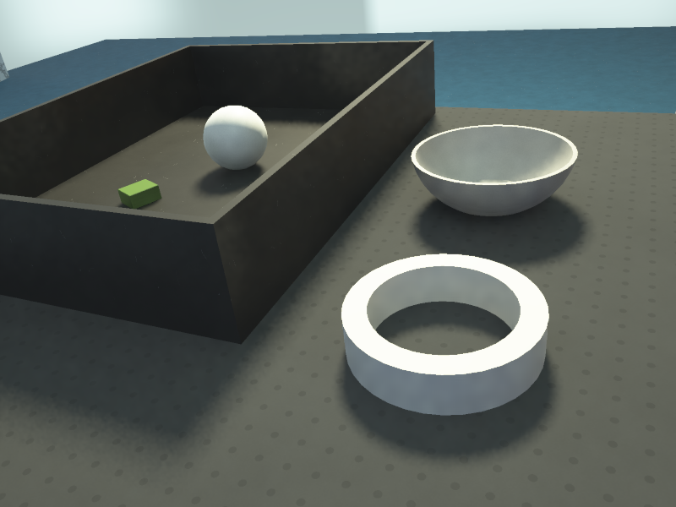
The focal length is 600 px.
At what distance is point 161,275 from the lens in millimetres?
329

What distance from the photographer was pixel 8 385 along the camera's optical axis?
322 mm

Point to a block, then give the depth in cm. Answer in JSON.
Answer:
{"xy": [139, 193], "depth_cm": 49.6}

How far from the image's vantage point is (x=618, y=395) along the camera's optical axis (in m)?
0.272

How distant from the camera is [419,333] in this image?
1.064 ft

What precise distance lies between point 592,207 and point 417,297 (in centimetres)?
16.7

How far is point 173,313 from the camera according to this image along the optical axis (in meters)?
0.342

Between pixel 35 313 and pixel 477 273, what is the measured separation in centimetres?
27.4

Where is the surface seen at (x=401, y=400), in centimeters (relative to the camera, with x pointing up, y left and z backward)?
(-6.7, -2.9, -27.6)

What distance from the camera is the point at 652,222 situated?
39.9 cm

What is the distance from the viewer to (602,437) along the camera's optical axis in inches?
9.93

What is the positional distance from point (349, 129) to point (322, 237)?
83 millimetres

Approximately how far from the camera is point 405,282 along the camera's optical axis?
33.7cm

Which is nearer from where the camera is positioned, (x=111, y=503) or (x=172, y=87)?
(x=111, y=503)

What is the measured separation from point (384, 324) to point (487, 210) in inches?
4.88

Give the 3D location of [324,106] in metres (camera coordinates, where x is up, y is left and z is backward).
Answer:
(0.167, 0.016, -0.683)

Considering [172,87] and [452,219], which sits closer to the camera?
[452,219]

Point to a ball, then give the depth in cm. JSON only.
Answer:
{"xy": [235, 137], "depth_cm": 51.3}

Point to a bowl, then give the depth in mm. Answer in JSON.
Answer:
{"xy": [493, 165], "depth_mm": 477}

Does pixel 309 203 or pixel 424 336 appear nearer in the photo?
pixel 424 336
